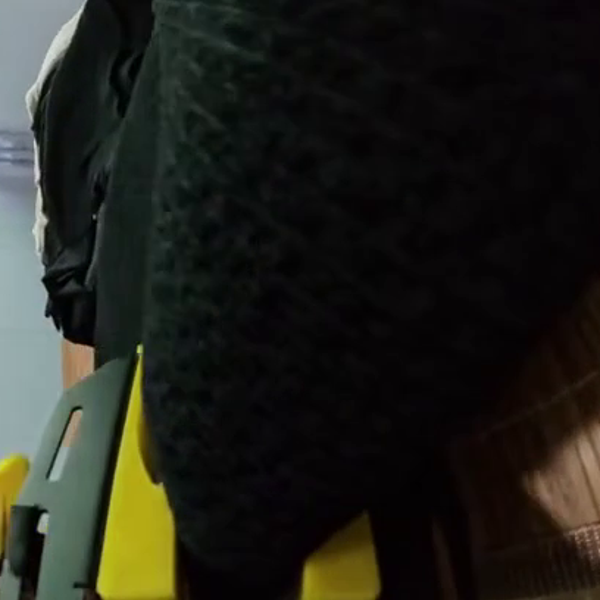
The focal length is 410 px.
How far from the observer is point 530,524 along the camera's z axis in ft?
0.34

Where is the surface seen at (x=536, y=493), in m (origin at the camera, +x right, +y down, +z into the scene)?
(0.073, 0.055, 0.105)

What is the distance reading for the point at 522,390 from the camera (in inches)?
4.54

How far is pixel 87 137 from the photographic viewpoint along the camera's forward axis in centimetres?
65.0

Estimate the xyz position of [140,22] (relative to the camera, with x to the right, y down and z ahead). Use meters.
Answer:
(-0.245, -0.470, 0.572)

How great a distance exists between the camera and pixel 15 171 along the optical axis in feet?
7.34

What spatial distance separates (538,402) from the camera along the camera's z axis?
0.360ft

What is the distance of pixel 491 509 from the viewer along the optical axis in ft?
0.38

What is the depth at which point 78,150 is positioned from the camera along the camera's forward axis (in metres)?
0.67

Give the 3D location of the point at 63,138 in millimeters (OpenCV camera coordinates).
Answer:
(-438, -325, 680)

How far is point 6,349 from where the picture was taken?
1711mm

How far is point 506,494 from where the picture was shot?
0.11 meters

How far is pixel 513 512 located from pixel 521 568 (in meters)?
0.02
